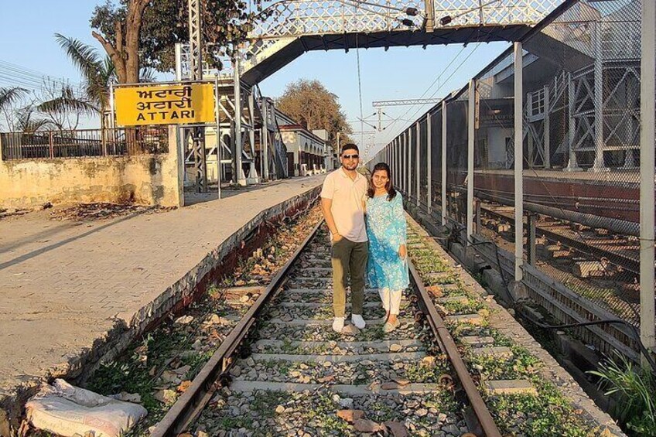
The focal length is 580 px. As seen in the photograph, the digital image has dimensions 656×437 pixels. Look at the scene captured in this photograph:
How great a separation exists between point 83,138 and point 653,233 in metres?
13.8

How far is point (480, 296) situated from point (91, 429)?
458 centimetres

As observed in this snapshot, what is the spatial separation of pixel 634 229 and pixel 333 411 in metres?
2.35

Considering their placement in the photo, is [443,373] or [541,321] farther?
[541,321]

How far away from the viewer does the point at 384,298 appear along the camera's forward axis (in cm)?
584

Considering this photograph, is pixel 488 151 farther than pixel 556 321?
Yes

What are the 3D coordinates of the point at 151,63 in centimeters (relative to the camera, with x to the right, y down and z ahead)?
(-902, -794, 2942)

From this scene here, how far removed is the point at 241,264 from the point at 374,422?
6.08m

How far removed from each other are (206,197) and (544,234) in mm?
14453

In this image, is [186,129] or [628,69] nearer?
[628,69]

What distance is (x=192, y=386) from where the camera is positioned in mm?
3941

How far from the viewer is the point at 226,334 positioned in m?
5.67

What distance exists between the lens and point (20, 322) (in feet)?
16.4

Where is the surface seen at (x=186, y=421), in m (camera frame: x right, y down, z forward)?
(-0.89, 1.27, 3.62)

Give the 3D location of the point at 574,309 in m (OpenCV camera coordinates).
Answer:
(2.13, 0.79, 4.98)

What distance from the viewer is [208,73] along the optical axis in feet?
89.9

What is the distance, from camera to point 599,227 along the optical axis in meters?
4.46

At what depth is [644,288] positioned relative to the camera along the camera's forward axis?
3.71 m

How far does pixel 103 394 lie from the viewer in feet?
13.8

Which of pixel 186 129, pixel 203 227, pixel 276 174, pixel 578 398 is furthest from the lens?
pixel 276 174

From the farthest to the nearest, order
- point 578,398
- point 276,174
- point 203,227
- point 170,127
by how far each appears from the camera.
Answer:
point 276,174 → point 170,127 → point 203,227 → point 578,398

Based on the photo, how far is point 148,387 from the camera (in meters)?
4.34

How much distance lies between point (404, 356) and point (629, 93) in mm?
2633
